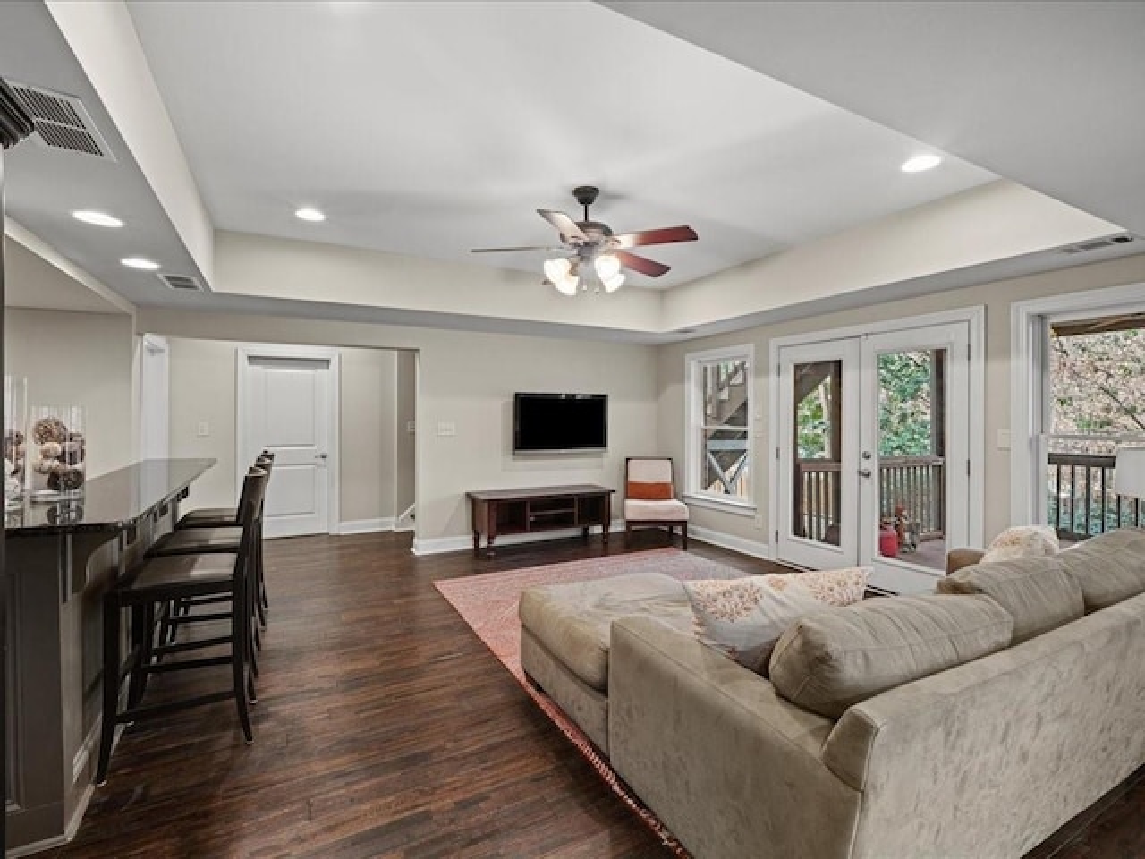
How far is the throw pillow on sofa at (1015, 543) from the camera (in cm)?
220.5
